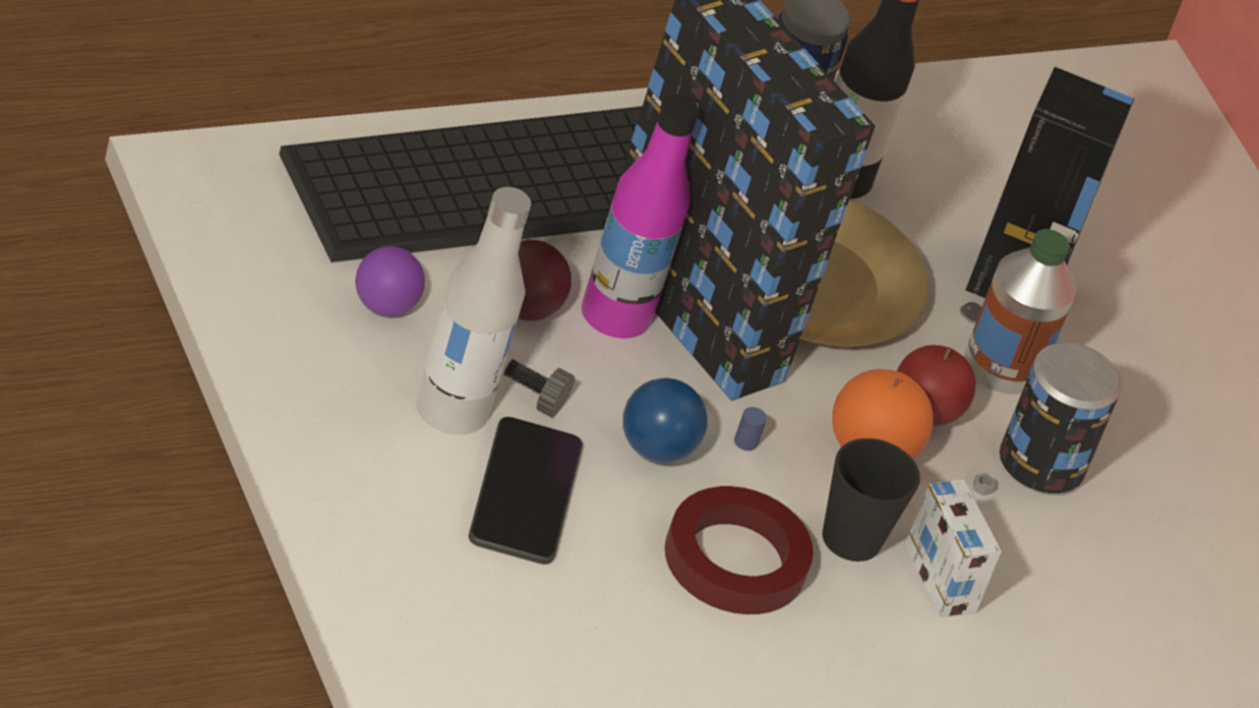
The z-distance from the camera to the ball near <389, 281> is 12.5ft.
The keyboard near <459, 180> lies at roughly 13.0ft from the camera.
The camera sees the surface at <821, 62> at a depth of 13.2ft.
Measured in 3D, the distance from the surface at <863, 445> to the cup near <867, 497> is 0.2ft.
The distance from the camera to the cup near <867, 497> comes out to 12.2ft.
